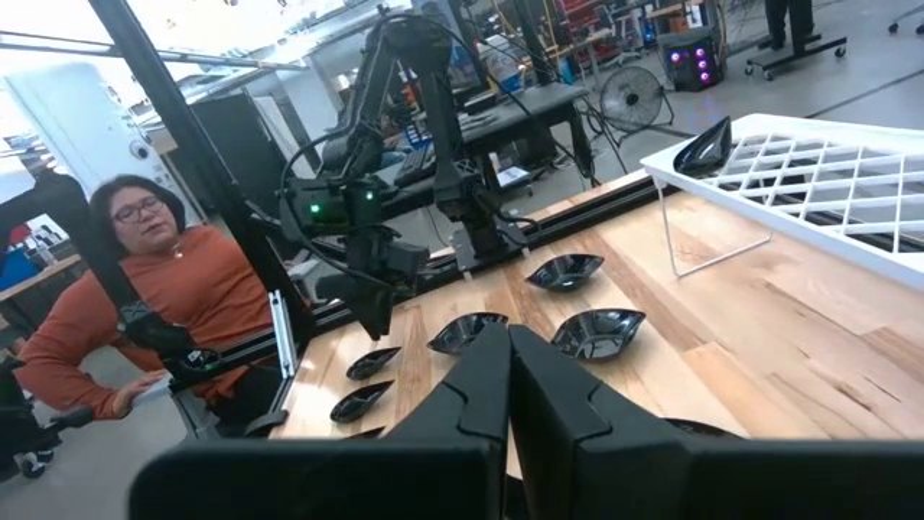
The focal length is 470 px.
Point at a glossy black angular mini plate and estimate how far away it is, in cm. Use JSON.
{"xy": [595, 334], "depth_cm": 51.7}
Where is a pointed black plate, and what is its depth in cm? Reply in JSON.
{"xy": [367, 366], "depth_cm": 68.7}
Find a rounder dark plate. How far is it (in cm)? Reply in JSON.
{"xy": [456, 334], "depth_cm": 63.6}
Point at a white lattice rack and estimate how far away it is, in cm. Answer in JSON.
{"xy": [819, 178], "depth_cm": 36.4}
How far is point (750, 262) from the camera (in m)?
0.552
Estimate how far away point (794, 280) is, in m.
0.489
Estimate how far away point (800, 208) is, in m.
0.333
